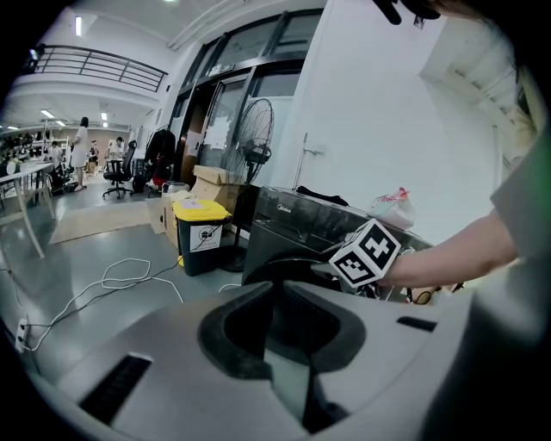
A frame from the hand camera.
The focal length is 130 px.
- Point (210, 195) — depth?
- The depth is 132.0 cm.
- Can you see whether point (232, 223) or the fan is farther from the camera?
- The farther one is point (232, 223).
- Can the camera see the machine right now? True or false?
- True.
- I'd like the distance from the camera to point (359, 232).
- Somewhere near 18.4 cm.
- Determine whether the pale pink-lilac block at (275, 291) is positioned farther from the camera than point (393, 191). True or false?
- I don't see any pale pink-lilac block in this image.
